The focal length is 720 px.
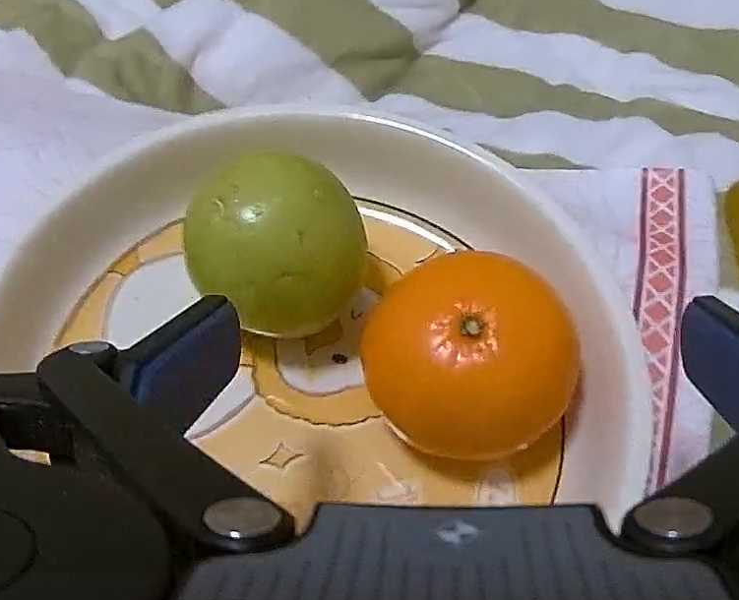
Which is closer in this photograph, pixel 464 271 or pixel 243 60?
pixel 464 271

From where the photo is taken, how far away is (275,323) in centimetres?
21.3

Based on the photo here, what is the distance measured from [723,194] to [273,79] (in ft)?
1.07

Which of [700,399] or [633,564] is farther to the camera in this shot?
[700,399]

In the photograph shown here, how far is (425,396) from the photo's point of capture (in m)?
0.19

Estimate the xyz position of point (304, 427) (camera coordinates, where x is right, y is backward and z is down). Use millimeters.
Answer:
(-20, -220, 39)

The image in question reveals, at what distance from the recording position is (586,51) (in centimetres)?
58.5

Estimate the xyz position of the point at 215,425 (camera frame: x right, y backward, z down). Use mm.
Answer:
(-47, -221, 40)

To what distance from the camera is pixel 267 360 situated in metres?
0.23

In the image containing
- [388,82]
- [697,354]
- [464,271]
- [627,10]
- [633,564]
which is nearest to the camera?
[633,564]

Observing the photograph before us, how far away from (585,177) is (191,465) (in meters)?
0.25

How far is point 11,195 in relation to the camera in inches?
10.64

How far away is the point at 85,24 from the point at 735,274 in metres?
0.57

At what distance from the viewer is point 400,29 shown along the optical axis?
0.57 m

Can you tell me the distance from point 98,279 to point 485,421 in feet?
0.46

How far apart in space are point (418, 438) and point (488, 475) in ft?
0.10

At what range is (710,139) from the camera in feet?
1.50

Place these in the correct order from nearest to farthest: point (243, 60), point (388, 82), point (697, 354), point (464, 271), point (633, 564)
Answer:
point (633, 564), point (697, 354), point (464, 271), point (243, 60), point (388, 82)

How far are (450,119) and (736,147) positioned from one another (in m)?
0.21

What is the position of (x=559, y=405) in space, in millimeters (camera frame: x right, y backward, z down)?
(49, -189, 29)

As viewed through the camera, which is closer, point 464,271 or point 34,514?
point 34,514

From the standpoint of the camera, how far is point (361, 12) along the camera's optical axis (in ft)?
1.80

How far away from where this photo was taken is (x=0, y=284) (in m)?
0.21
